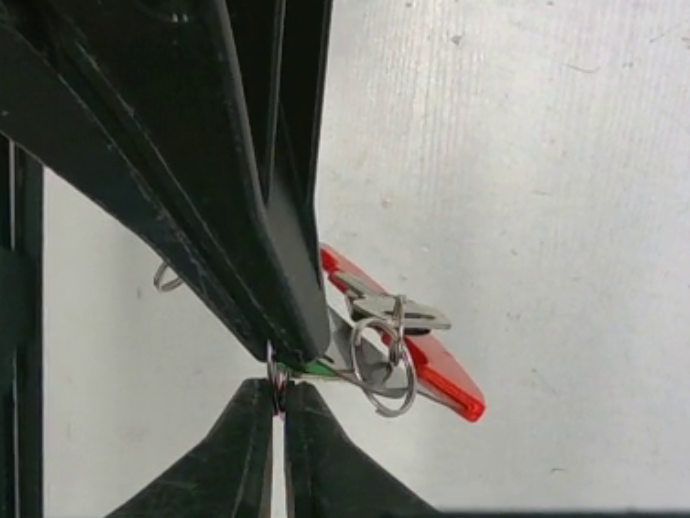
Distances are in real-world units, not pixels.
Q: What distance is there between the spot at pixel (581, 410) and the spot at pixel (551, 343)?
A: About 46 mm, straight-line.
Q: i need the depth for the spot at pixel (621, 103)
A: 406 mm from the camera.
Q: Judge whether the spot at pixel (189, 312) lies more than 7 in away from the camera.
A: yes
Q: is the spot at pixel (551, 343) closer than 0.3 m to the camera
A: no
